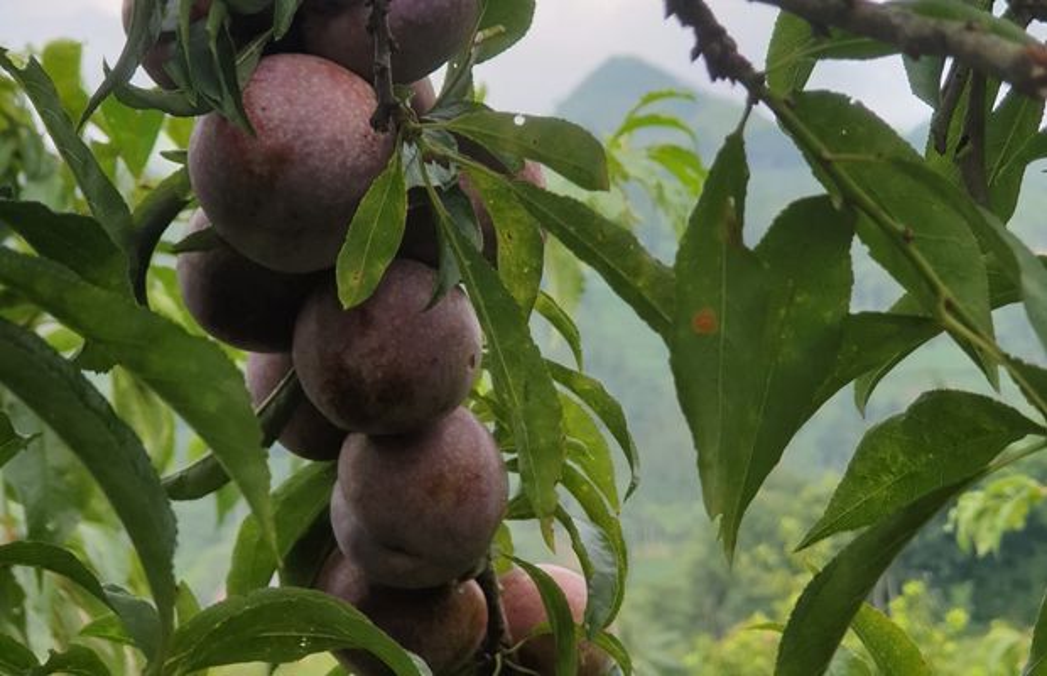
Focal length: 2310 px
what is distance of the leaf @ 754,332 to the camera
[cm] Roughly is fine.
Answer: 50 cm
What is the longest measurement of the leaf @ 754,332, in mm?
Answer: 90 mm
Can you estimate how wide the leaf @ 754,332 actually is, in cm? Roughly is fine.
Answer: 4 cm
